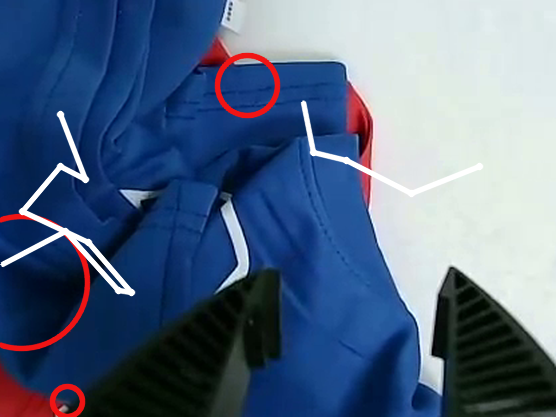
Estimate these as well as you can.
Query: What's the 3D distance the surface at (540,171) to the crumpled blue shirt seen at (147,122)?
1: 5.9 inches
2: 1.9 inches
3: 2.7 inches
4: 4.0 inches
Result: 1
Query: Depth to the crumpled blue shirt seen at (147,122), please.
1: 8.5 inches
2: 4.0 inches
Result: 1
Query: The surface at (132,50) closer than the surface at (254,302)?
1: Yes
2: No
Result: 2
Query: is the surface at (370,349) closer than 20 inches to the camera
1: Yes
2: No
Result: 1
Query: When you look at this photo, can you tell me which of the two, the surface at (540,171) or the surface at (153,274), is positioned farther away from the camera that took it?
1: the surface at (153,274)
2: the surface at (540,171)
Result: 2
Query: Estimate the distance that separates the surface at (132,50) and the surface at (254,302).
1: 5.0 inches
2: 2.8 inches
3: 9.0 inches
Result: 1
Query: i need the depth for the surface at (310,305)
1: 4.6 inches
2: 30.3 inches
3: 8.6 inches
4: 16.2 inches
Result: 3
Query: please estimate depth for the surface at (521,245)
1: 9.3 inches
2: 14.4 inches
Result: 1
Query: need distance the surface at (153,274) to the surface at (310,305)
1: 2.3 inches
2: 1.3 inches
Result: 1
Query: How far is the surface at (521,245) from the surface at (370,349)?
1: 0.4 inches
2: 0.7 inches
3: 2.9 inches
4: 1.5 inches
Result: 3
